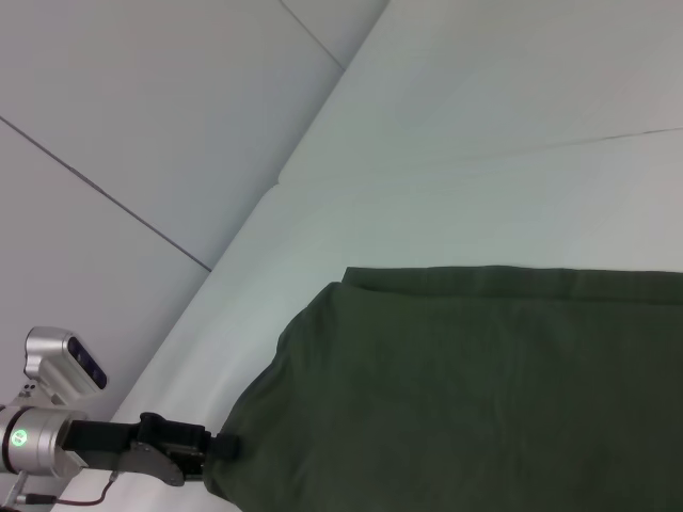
The spot at (80,278) sits 33.2 inches from the camera.
The distance between the lens and the table at (512,96) is 23.7 inches.
The difference in camera distance, the spot at (345,325) minus the shirt at (480,396), is 6.0 inches.
Measured from the camera, the spot at (507,378) is 16.0 inches away.
In this image, the depth of the spot at (177,197) is roughly 35.6 inches.
The range from the camera to the spot at (653,398) is 13.1 inches.
The spot at (496,376) sits 16.3 inches from the camera.
